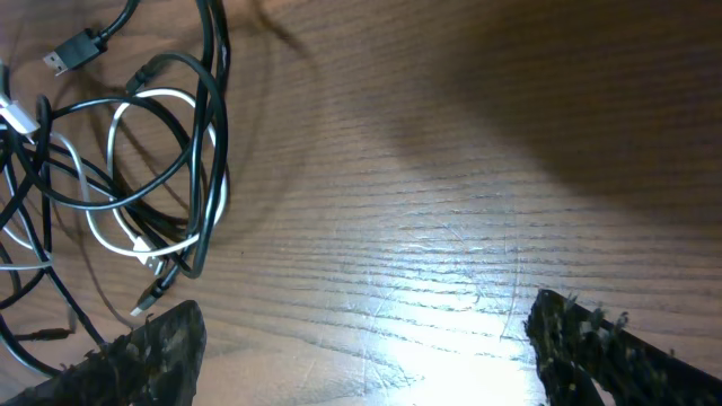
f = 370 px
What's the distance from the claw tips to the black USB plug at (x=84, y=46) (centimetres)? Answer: 24.8
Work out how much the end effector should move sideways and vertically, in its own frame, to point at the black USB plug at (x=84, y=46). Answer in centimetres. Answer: 16.9 to the left and 6.5 up
